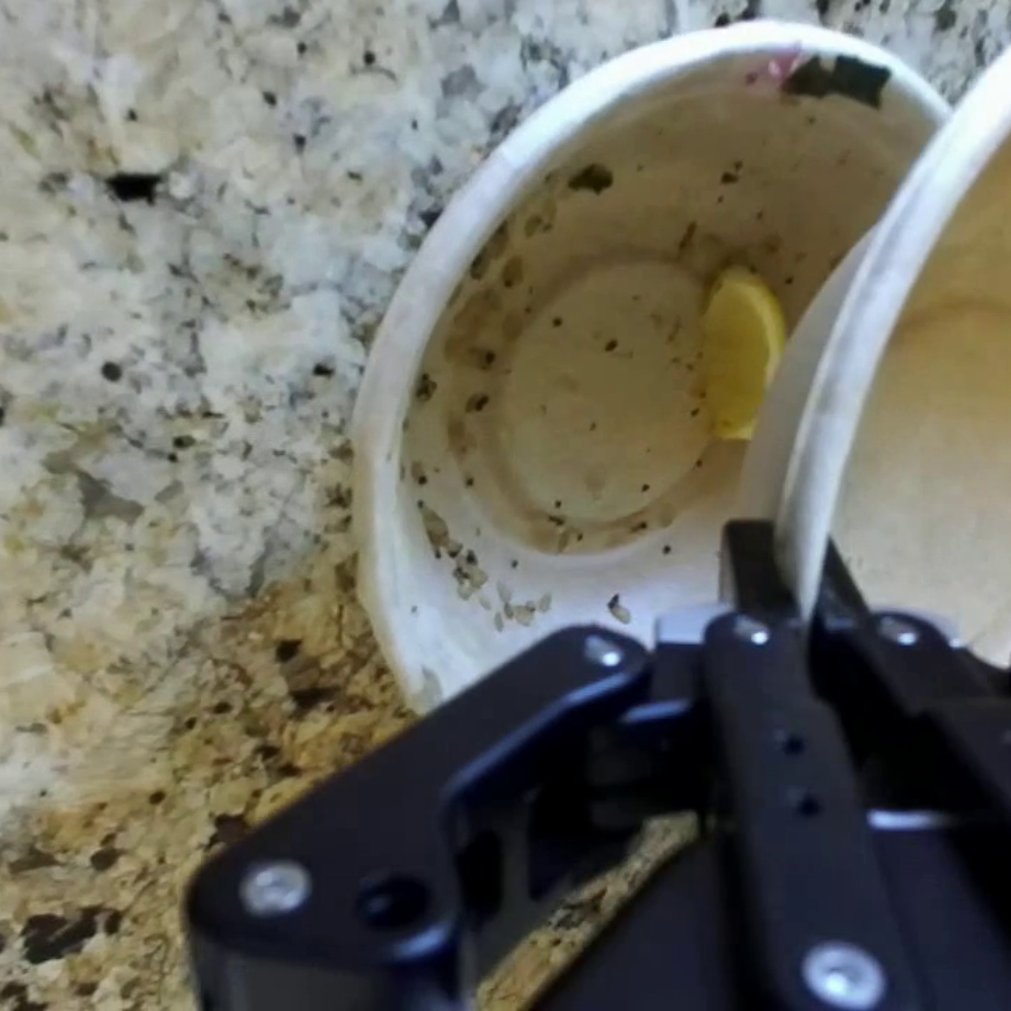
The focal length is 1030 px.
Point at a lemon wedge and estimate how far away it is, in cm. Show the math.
Position in the image: (740, 353)
Edges: (743, 268), (743, 441)
Size in pixels = 441 - 268 = 173 px
Physical size ≈ 5.4 cm
Distance = focal length × physical size / size in pixels = 1030 × 5.4 / 173 = 32.2 cm
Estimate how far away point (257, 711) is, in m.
0.29
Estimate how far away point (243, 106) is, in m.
0.23
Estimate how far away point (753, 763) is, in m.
0.10
